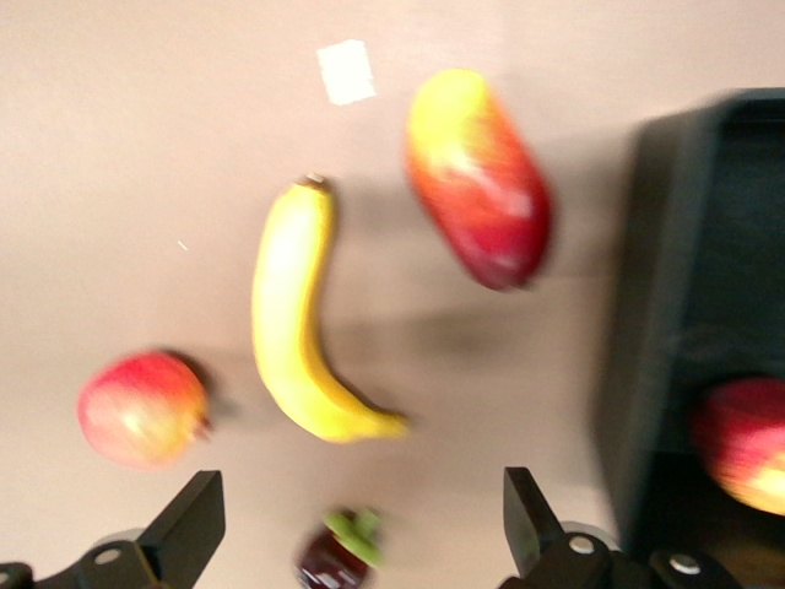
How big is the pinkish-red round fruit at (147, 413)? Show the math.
Real size ≈ 7.9 cm
Opposite edges: (109, 366), (180, 455)
Apparent size = √((180 - 109)² + (455 - 366)²) = 114 px
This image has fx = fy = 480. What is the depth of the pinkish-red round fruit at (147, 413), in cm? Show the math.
Distance from the camera = focal length × real size / apparent size = 480 × 7.9 / 114 = 33.3 cm
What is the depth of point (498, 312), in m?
0.32
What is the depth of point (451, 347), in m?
0.33
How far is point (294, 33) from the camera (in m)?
0.27
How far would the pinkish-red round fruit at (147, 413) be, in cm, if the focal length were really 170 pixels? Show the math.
Distance from the camera = focal length × real size / apparent size = 170 × 7.9 / 114 = 11.8 cm
